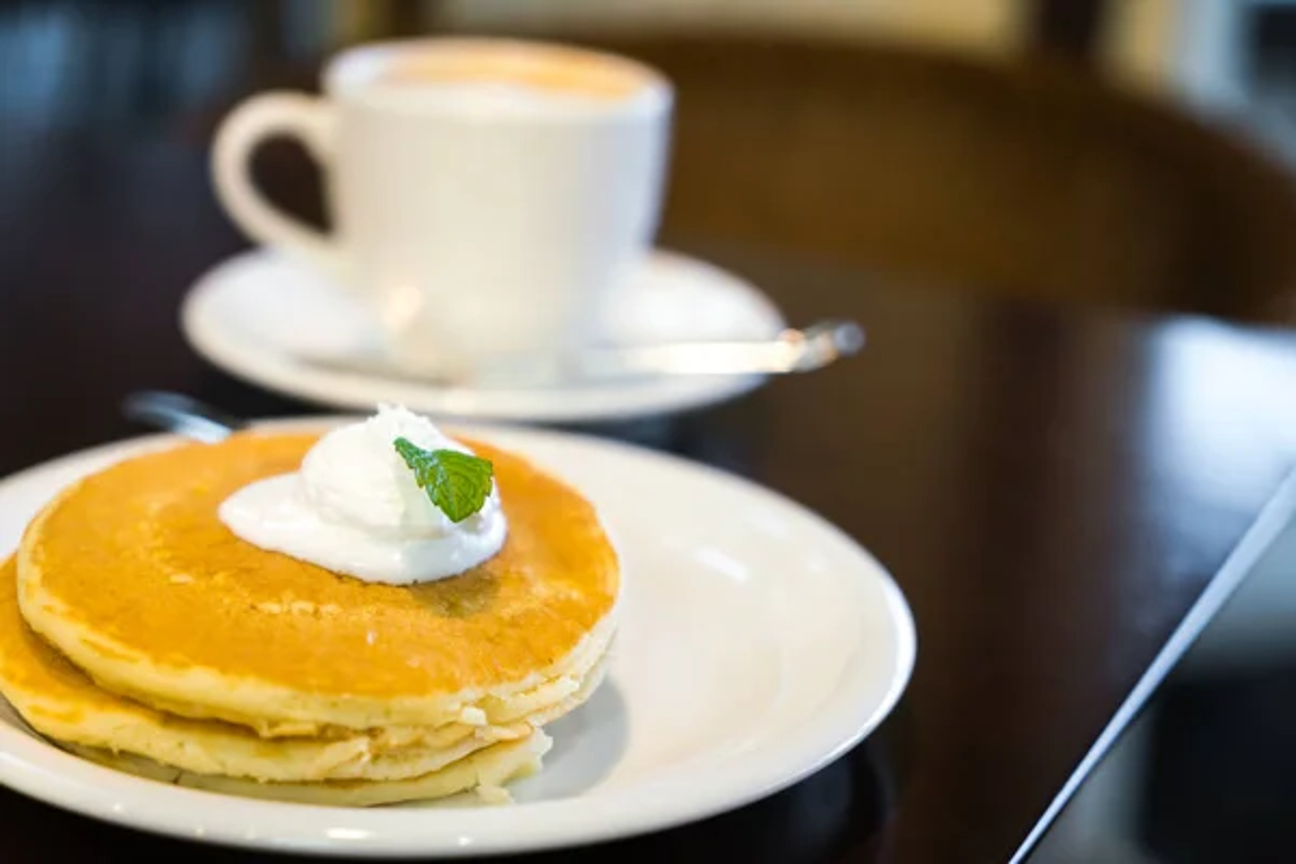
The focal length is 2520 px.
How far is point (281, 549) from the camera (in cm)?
44.8
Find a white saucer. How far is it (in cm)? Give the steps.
Location: (338, 322)
Opposite edges: (186, 335), (783, 327)
Apparent span = √((783 - 186)² + (335 - 327)²) = 597 px
Actual span ≈ 15.4 cm
Distance from the camera = focal length · actual span / apparent span = 2520 · 15.4 / 597 = 65.0 cm
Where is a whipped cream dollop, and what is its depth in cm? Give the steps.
Location: (366, 508)
Opposite edges: (225, 500), (506, 521)
Apparent span = √((506 - 225)² + (521 - 500)²) = 282 px
Actual span ≈ 5.0 cm
Distance from the camera = focal length · actual span / apparent span = 2520 · 5.0 / 282 = 44.7 cm
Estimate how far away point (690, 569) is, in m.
0.515
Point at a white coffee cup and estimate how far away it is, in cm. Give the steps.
Location: (467, 186)
Opposite edges: (217, 173), (657, 195)
Apparent span = √((657 - 217)² + (195 - 173)²) = 441 px
Actual span ≈ 11.0 cm
Distance from the camera = focal length · actual span / apparent span = 2520 · 11.0 / 441 = 62.9 cm
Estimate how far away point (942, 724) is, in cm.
48.2
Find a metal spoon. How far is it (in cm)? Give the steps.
Location: (629, 359)
Opposite edges: (305, 363), (862, 346)
Apparent span = √((862 - 305)² + (363 - 346)²) = 557 px
Actual span ≈ 14.3 cm
Distance from the camera = focal length · actual span / apparent span = 2520 · 14.3 / 557 = 64.7 cm
